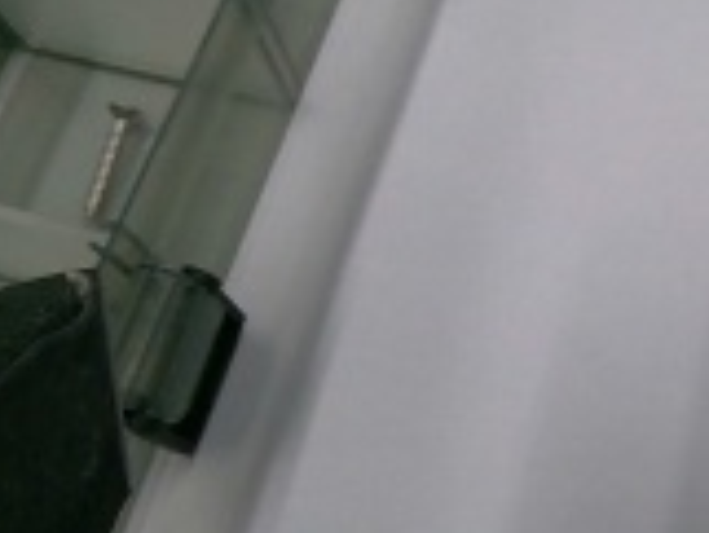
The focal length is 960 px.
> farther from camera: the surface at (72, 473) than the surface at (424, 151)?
No.
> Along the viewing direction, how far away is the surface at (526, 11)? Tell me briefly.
I'd say 19.5 centimetres.
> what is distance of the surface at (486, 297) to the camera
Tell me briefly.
I'd estimate 17.4 centimetres.
